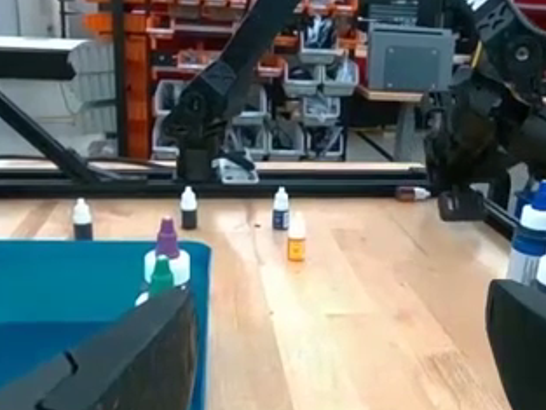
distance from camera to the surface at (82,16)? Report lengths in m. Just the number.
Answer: 2.65
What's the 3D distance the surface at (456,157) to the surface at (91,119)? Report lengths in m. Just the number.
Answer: 2.38
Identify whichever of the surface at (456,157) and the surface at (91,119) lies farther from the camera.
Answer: surface at (91,119)
